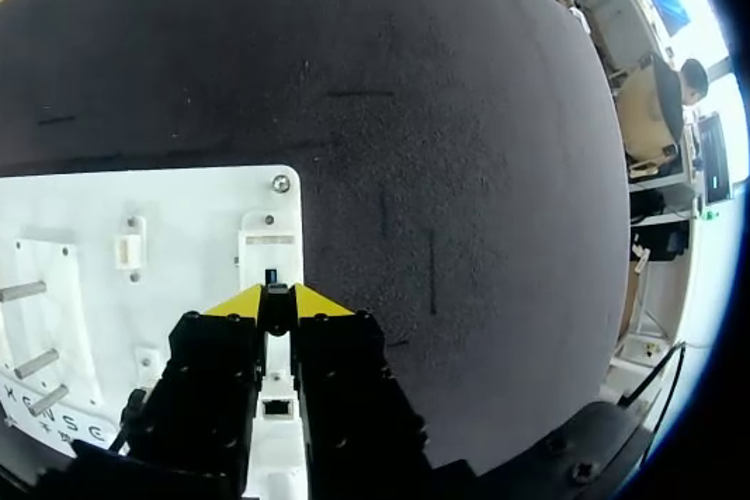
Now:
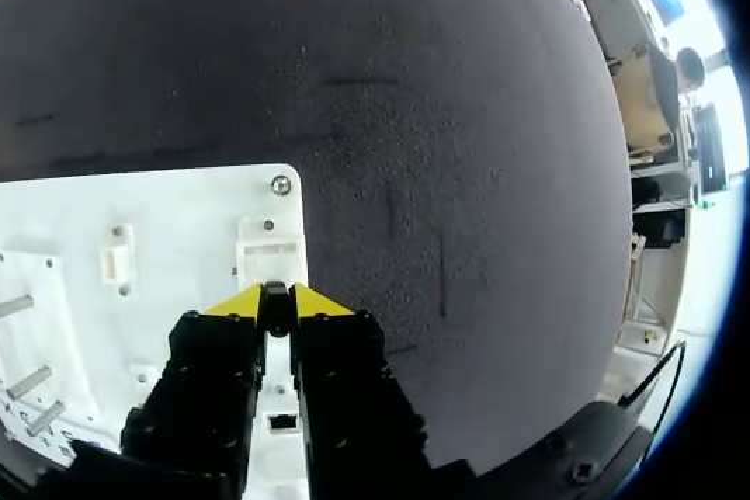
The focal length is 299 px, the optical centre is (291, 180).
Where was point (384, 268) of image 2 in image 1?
[376, 266]
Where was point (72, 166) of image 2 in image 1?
[91, 162]
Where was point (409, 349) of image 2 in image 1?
[400, 344]
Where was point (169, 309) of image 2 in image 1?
[175, 294]
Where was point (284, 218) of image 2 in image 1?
[283, 213]
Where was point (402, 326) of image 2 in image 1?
[393, 322]
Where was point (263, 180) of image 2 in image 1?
[265, 179]
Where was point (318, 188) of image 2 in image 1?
[316, 190]
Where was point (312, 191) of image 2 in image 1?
[311, 192]
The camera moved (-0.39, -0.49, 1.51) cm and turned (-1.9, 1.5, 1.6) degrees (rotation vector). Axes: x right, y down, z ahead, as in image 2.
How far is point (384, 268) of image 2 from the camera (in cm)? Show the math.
Match in image 1: (376, 266)
Lens distortion: small
Corrected for the turn = (376, 266) rotated by (1.9, -1.5, -1.6) degrees = (369, 253)
Disparity in x = 369 - 384 = -15 px
Pixels from centre = 369 - 291 = 78 px
Depth = (focal length * move right - pixels from centre * move ahead) / disparity = (299 * (-0.39) - 78 * 1.51) / (-15) = (-116.61 - 117.78) / (-15) = -234.39 / (-15) = 15.6 cm
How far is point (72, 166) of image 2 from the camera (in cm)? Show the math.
Match in image 1: (91, 162)
Lens distortion: too large to triangulate
Depth by eye ~ 14.1 cm
